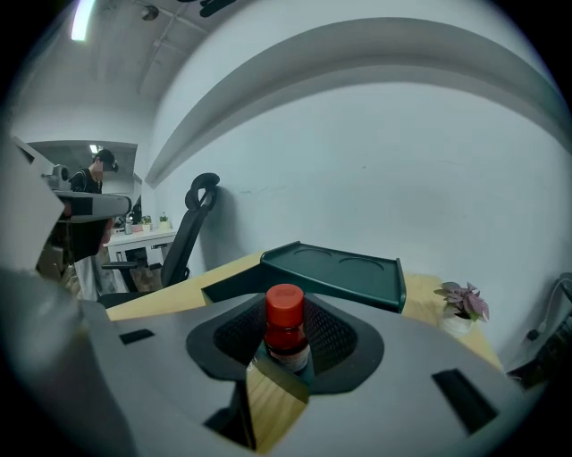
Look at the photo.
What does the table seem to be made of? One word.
Wood
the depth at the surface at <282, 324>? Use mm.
approximately 96 mm
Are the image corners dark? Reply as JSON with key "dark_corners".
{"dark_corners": true}
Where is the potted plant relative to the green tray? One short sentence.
The potted plant is to the right of the green tray.
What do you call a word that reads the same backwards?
A palindrome
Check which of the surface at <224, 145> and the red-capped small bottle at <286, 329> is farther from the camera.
the surface at <224, 145>
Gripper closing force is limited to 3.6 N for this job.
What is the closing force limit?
3.6 N
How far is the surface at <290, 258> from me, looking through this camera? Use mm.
approximately 271 mm
